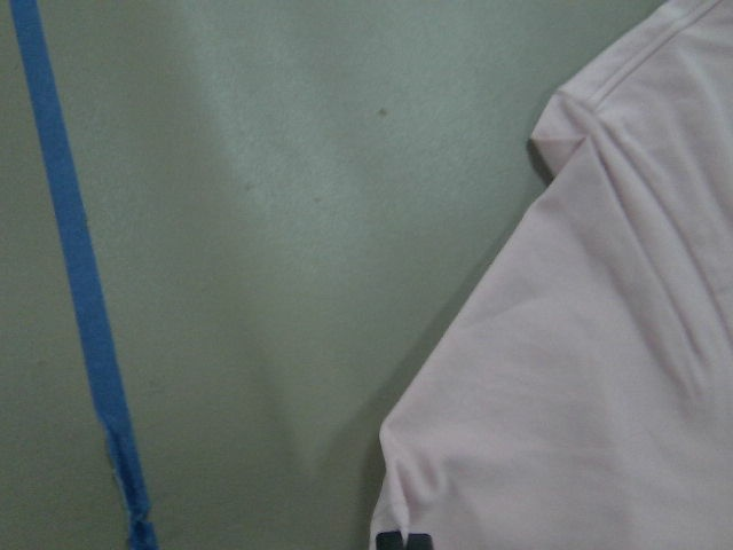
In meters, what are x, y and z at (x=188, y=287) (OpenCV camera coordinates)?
(-0.063, 0.003, 0.187)

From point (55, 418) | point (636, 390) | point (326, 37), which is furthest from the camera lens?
point (326, 37)

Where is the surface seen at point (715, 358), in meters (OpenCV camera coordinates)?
(0.133, 0.031, 0.203)

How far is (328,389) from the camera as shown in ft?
0.603

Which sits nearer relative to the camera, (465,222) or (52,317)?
(52,317)

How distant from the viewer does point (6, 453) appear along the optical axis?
16.7cm

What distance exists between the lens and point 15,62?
200 mm

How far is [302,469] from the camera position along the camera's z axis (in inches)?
6.94

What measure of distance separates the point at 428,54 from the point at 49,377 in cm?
18.7

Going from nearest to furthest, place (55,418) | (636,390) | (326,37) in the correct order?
(55,418)
(636,390)
(326,37)

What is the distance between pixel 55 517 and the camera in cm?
16.4

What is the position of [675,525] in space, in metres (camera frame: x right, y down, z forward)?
(0.108, 0.087, 0.186)

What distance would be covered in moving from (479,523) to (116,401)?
0.127 meters

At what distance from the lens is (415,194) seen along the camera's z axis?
206mm

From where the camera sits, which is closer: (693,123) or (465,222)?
(465,222)

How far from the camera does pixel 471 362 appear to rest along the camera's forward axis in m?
0.192

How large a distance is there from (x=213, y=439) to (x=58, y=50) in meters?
0.158

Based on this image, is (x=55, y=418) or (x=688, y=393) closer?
(x=55, y=418)

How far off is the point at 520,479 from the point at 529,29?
18.6 cm

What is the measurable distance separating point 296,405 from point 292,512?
0.034 meters

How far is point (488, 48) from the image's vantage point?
0.745ft

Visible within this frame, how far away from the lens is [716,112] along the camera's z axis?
233 mm

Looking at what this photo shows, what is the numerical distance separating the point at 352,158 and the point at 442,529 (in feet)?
0.449
